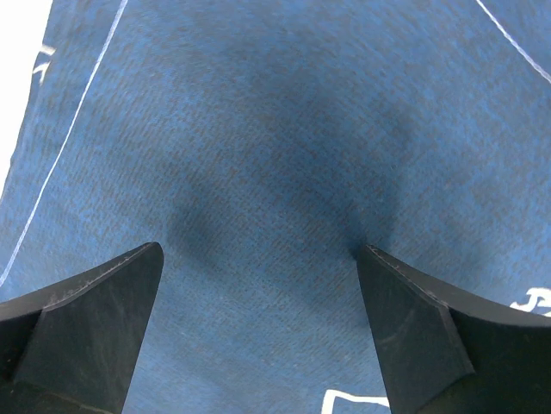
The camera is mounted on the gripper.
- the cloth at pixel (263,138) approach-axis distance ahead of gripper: 2.6 centimetres
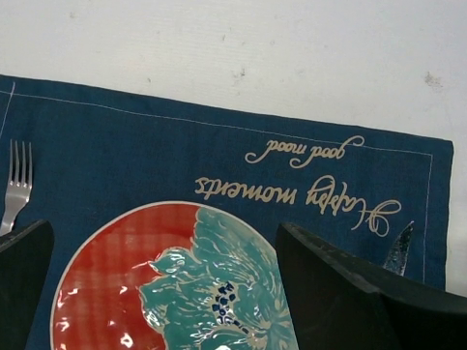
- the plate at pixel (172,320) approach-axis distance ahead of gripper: 3.8 centimetres
